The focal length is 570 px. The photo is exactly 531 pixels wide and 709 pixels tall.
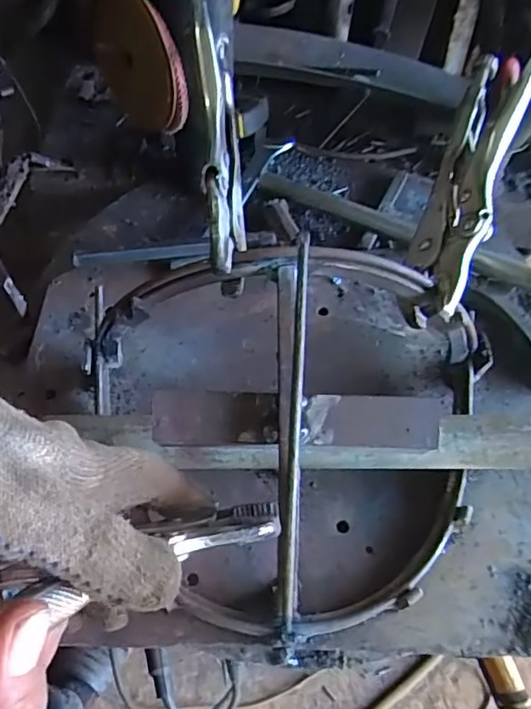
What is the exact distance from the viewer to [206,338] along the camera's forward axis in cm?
42.4

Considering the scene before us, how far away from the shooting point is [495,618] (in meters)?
0.33

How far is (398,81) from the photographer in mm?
523

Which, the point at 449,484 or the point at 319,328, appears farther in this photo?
the point at 319,328

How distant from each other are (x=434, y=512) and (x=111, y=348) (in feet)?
0.76

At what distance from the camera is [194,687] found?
1019mm

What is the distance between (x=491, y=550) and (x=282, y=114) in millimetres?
477

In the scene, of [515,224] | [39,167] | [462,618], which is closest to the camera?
[462,618]

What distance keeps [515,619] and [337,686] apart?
863 millimetres

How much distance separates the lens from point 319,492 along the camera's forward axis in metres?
0.36

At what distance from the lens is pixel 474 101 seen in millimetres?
382

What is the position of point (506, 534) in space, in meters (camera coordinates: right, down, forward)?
(0.150, 0.113, 0.358)

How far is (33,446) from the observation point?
199 mm

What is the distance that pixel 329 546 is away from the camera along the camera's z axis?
1.142 feet

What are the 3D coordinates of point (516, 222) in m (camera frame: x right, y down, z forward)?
(0.243, -0.128, 0.574)

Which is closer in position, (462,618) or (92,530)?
(92,530)

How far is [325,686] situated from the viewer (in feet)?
3.45

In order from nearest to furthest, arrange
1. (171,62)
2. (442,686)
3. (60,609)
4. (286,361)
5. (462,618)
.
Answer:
1. (60,609)
2. (286,361)
3. (462,618)
4. (171,62)
5. (442,686)

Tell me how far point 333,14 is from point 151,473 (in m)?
0.53

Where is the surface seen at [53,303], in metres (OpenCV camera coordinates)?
(-0.162, -0.039, 0.426)

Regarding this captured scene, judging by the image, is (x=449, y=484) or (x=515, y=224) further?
(x=515, y=224)

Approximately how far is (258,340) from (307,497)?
12.3 cm

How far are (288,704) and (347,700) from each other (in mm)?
110
